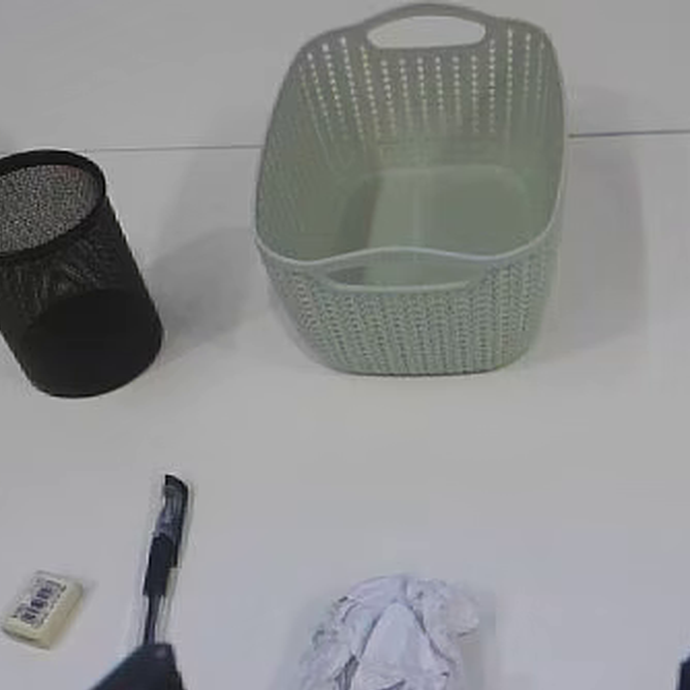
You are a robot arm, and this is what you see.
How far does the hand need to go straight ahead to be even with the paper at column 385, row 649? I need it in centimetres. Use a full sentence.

For the fingertips to be even with the paper at column 385, row 649, the arm must advance 23.4 cm.

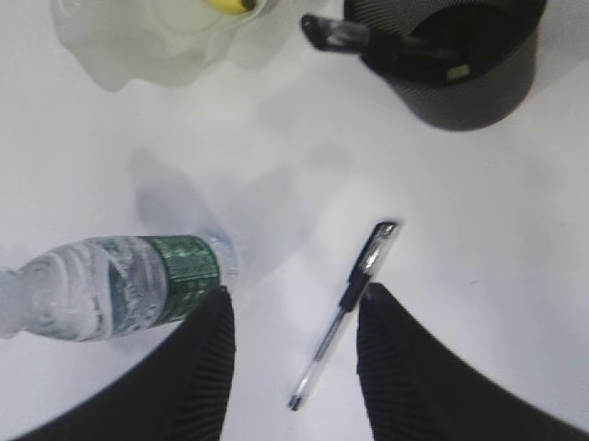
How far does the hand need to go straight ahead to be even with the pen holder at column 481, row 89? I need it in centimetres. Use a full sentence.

For the fingertips to be even with the pen holder at column 481, row 89, the arm must advance 10.3 cm.

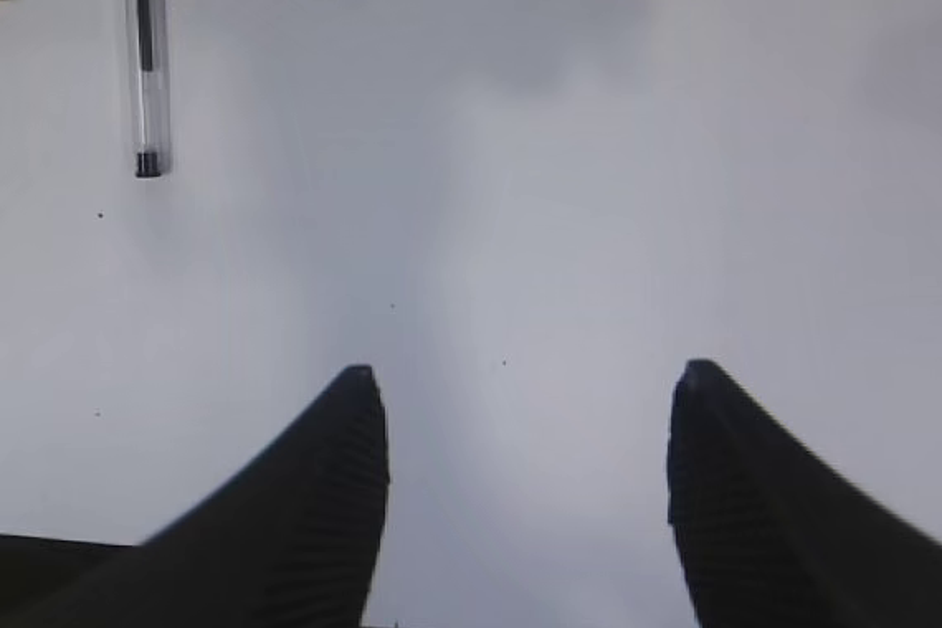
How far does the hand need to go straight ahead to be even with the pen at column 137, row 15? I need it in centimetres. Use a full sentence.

For the fingertips to be even with the pen at column 137, row 15, the arm must advance 19.0 cm.

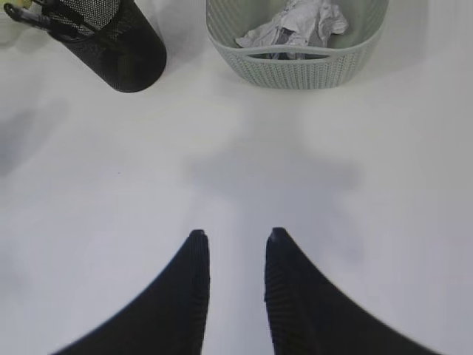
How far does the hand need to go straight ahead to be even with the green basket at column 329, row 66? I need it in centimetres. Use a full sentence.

For the fingertips to be even with the green basket at column 329, row 66, the arm must advance 20.5 cm.

